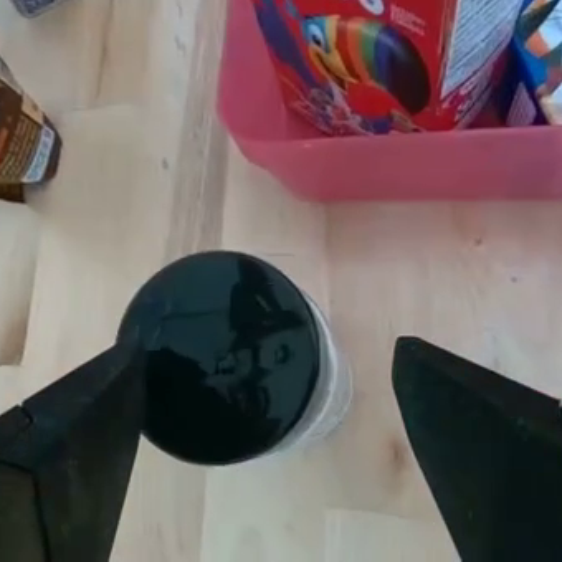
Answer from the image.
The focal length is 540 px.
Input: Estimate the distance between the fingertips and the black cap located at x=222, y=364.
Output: roughly 0.4 inches
